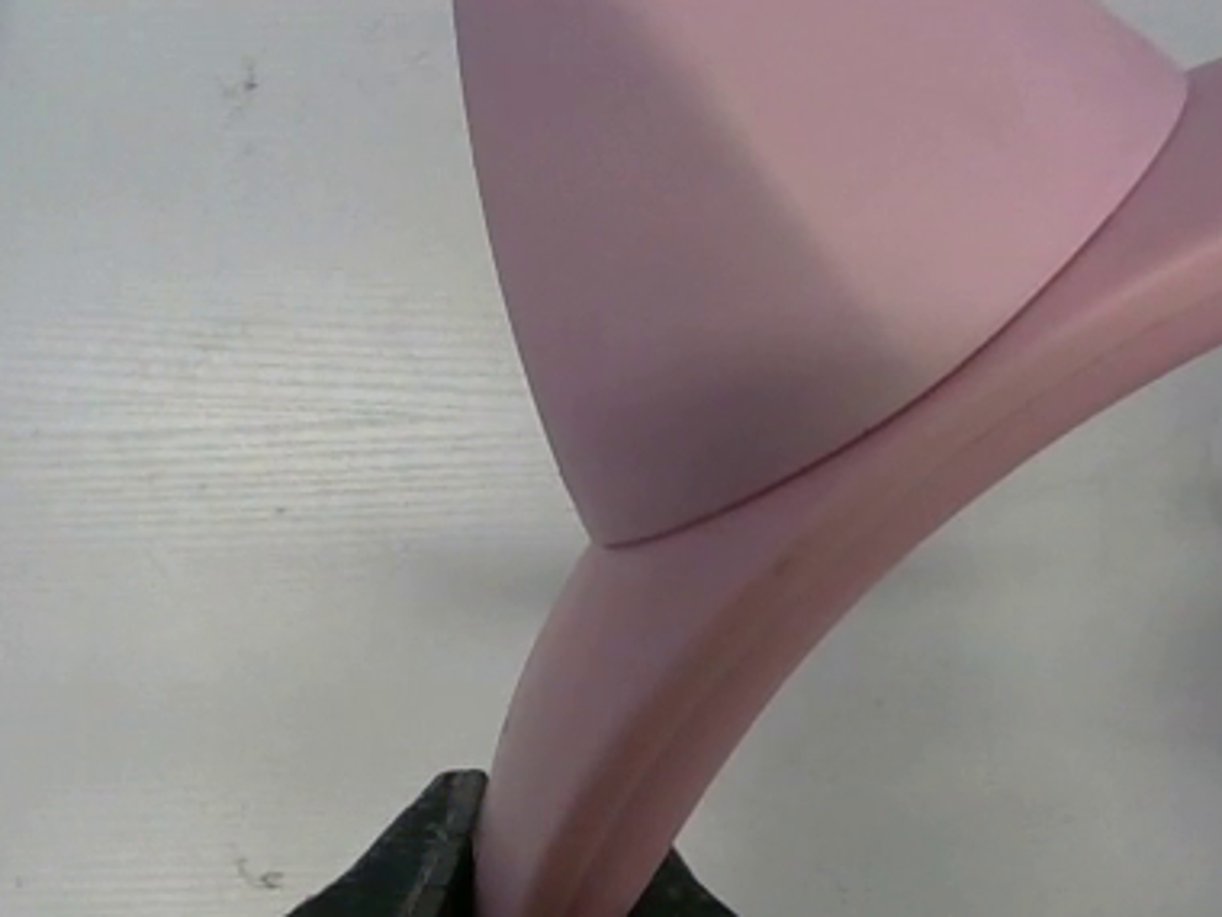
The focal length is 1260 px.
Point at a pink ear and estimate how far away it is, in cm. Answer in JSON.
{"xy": [799, 130], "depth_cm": 8.4}
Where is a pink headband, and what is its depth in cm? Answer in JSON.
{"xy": [853, 210], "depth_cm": 8.3}
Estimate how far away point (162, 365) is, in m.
0.430
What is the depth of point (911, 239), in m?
0.081
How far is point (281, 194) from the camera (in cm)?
43.2
